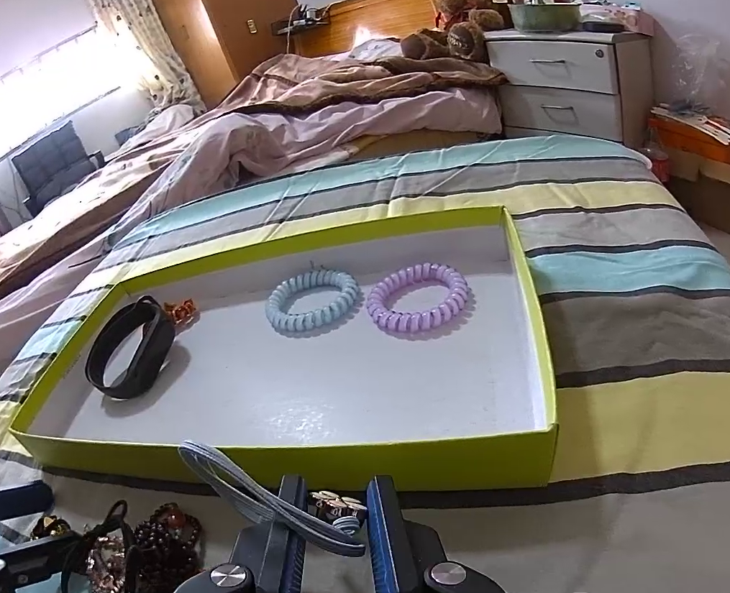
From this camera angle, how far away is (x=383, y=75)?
1.328 meters

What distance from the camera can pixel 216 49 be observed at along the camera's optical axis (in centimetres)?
216.4

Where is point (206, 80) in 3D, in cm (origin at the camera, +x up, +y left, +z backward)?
(141.3, 95.0, -245.1)

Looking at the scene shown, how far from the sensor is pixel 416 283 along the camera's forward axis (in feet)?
0.821

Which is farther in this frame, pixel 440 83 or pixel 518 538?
pixel 440 83

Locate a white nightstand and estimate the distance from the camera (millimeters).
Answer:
[567,84], 1038 millimeters

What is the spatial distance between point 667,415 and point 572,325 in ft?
0.213

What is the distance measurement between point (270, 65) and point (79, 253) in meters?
1.904

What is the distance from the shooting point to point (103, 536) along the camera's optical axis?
145 millimetres

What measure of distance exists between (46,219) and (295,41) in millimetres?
1685

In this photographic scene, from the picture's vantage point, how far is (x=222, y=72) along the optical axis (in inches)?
89.25

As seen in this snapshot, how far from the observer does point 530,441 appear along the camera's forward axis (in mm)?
120

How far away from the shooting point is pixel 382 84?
3.946 ft

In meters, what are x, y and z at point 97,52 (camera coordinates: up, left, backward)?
(1.768, 1.719, -2.274)

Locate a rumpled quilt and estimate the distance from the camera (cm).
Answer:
(308,113), 106.2 cm

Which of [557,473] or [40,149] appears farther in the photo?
[40,149]

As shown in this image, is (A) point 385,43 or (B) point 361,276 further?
(A) point 385,43

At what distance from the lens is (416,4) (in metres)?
1.649

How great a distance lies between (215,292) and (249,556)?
241 millimetres
